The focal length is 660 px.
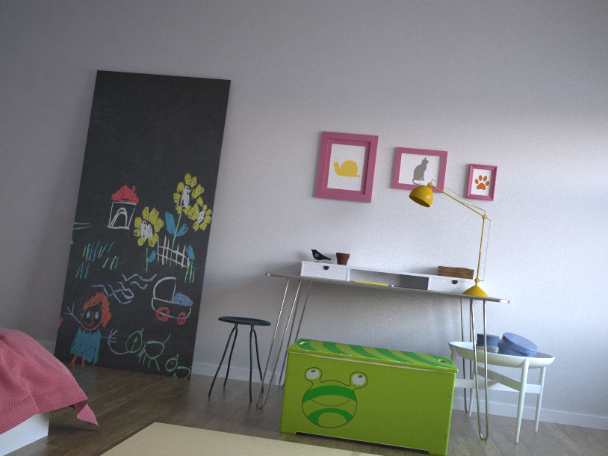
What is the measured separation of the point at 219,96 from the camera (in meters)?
4.55

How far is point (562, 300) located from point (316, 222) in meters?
1.66

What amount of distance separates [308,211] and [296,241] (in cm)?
22

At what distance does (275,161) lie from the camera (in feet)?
14.8

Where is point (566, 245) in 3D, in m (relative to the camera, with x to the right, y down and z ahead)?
(1.67, 0.11, 4.22)

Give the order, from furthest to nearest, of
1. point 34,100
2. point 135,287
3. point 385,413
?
point 34,100 → point 135,287 → point 385,413

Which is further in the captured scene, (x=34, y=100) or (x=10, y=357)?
(x=34, y=100)

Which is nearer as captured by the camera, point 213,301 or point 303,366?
point 303,366

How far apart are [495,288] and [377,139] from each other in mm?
1236

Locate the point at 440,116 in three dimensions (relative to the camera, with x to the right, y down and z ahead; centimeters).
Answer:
(89, -72, 439)

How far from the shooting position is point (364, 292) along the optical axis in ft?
14.3

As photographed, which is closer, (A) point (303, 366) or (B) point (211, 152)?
(A) point (303, 366)

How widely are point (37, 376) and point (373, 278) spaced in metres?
2.42

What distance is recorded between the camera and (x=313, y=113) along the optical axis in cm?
450

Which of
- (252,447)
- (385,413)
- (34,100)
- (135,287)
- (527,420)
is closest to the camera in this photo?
(252,447)

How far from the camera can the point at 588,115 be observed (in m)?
4.27

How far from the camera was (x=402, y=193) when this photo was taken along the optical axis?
14.4 feet

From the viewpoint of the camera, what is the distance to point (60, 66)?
15.6ft

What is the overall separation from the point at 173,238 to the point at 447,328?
1.91 m

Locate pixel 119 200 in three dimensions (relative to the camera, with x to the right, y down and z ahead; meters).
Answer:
(-1.25, -0.18, 4.51)

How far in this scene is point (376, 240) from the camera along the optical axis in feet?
14.4

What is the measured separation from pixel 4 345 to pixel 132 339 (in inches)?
79.8

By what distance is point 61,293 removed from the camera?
4.65 meters
